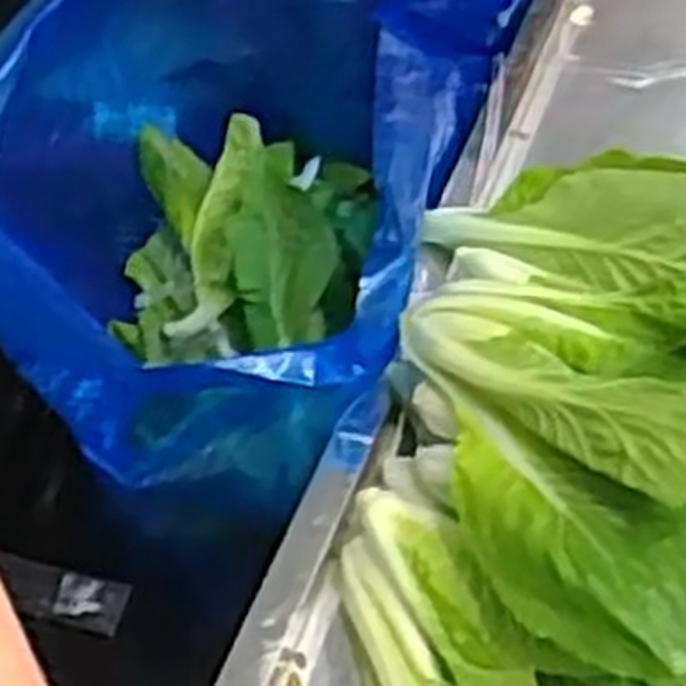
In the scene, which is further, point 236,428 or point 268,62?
point 268,62

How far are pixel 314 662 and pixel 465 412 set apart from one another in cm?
12.3

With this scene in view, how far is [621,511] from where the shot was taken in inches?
20.20

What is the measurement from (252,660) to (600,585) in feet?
0.492

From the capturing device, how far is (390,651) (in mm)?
557

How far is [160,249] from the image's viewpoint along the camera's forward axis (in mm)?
876

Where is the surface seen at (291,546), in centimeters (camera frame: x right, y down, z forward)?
(-2.1, 8.4, 58.9)

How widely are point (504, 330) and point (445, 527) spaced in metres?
0.084

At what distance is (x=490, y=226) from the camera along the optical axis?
2.135 ft

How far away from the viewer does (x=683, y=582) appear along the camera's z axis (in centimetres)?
49.7

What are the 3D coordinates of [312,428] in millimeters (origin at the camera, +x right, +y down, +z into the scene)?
(-13, 38, 636)

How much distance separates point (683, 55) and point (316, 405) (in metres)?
0.324

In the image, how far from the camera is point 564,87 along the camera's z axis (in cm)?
77.3

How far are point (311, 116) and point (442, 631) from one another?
1.509 feet

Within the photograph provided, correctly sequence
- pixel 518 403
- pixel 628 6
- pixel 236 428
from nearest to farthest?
pixel 518 403 → pixel 236 428 → pixel 628 6

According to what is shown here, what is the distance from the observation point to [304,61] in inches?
34.13

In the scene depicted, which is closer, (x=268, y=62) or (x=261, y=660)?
(x=261, y=660)

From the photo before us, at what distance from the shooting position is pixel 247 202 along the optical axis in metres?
0.825

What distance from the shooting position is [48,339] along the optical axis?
67.4 cm

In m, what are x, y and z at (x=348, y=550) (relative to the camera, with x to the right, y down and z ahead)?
(0.002, 0.085, 0.587)

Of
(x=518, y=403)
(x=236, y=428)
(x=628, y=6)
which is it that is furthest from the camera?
(x=628, y=6)

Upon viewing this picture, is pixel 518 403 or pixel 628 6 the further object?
pixel 628 6

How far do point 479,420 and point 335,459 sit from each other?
10.8 centimetres
